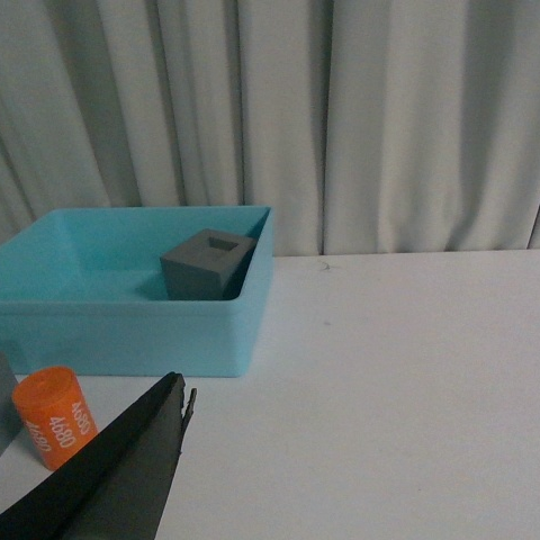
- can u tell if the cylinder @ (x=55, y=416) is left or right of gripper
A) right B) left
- B) left
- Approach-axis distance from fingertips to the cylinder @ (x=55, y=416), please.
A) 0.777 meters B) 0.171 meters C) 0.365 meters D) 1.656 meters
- B) 0.171 meters
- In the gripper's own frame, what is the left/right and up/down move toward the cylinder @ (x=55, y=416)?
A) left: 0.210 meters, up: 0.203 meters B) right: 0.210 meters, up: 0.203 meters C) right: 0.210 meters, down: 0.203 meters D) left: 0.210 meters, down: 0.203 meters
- D) left: 0.210 meters, down: 0.203 meters
